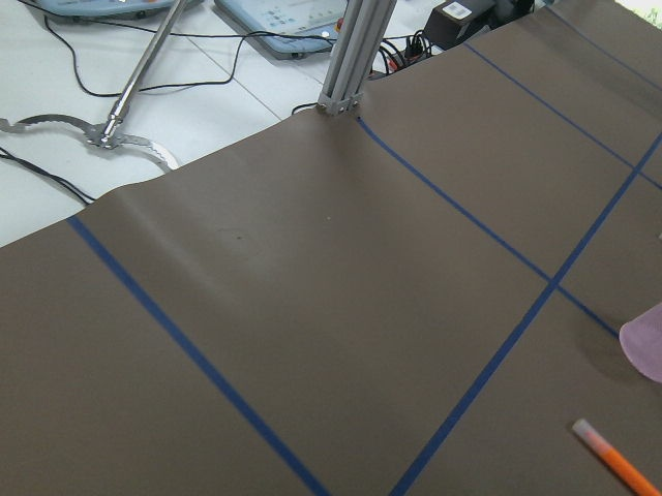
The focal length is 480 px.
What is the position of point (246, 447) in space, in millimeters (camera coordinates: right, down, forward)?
(-71, 166, 401)

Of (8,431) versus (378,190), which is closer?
(8,431)

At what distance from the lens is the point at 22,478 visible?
1.134ft

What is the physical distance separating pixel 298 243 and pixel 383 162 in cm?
19.8

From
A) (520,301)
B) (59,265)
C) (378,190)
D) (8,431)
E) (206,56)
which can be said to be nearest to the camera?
(8,431)

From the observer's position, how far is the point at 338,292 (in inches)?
20.36

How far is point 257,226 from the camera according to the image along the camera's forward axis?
1.762 feet

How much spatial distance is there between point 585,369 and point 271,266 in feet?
1.243

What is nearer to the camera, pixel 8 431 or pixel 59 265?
pixel 8 431

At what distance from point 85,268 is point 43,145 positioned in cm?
29.8

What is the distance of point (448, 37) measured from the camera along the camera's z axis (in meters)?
1.102

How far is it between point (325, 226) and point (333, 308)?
0.356 feet

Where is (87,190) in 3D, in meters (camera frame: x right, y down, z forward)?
(-0.319, -0.078, 0.629)

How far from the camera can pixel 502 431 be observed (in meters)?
0.476

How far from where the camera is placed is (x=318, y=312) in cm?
49.6

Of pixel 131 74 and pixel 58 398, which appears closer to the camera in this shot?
pixel 58 398

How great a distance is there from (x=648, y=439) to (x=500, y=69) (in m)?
0.682

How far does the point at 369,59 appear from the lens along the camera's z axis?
64.4 cm

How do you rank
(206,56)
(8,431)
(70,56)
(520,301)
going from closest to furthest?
(8,431), (520,301), (70,56), (206,56)

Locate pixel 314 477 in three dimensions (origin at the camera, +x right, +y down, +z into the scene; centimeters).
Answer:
(-1.4, 19.2, 40.3)

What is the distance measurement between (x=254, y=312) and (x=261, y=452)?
0.431 ft

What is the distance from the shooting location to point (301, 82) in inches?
35.12

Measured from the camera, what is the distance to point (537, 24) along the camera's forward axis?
3.619ft
